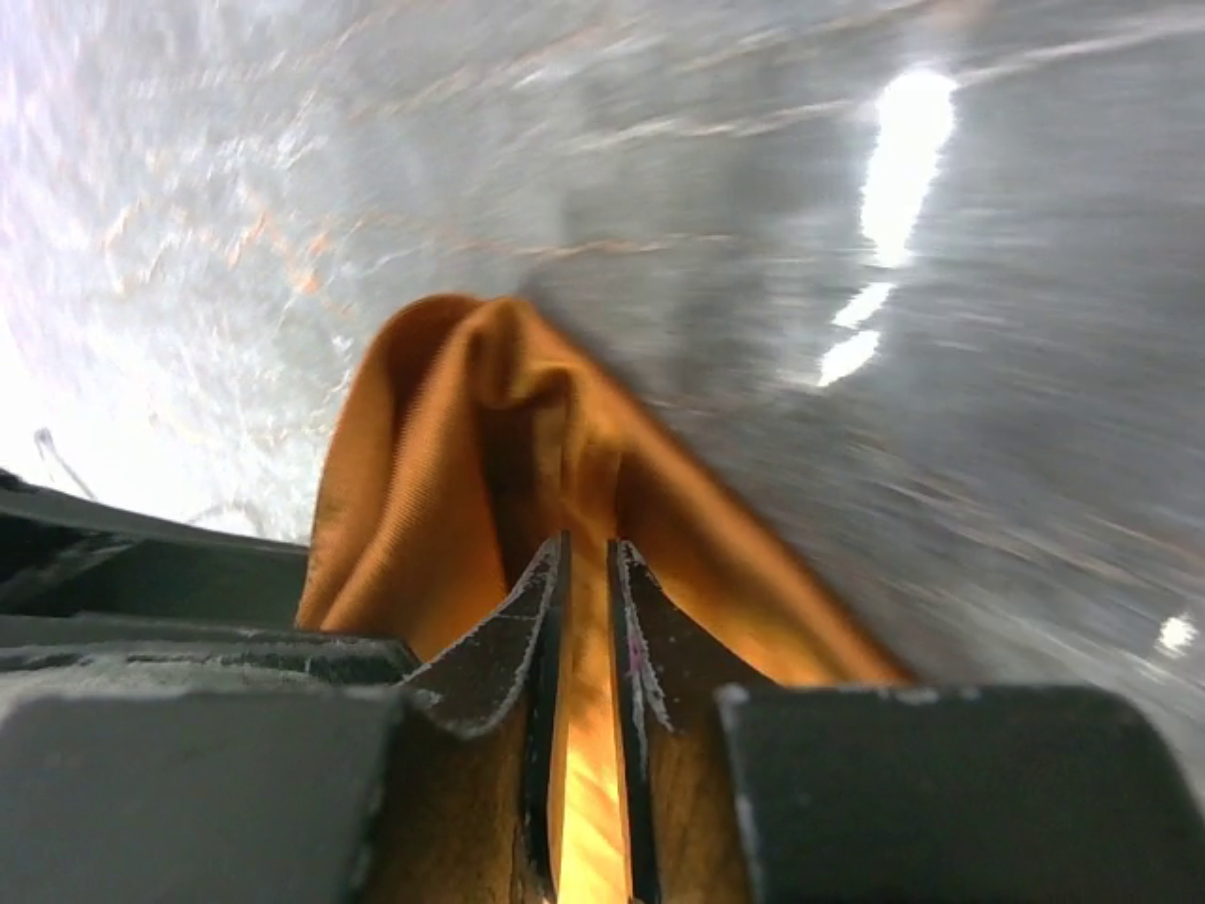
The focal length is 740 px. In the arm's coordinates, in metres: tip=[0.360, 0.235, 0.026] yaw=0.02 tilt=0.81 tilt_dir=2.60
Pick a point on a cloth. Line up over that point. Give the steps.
Cloth: pixel (482, 441)
Going straight down, the gripper lands at: (614, 540)
Offset right in the picture ≈ -0.029 m
Offset up in the picture ≈ 0.018 m
Picture right, in the arm's axes = (cos(yaw), sin(yaw)) = (cos(0.02), sin(0.02)) = (1.000, 0.020)
Picture up, in the arm's axes = (-sin(yaw), cos(yaw)) = (-0.020, 1.000)
Move = offset right × picture right + offset up × picture up = -0.029 × (1.000, 0.020) + 0.018 × (-0.020, 1.000) = (-0.029, 0.017) m
Target = tip + move = (0.360, 0.235) + (-0.029, 0.017) = (0.331, 0.252) m
Length of the move = √((-0.029)² + 0.017²) = 0.034 m
Already lined up (within 0.02 m)? 0.034 ≥ 0.02, so no
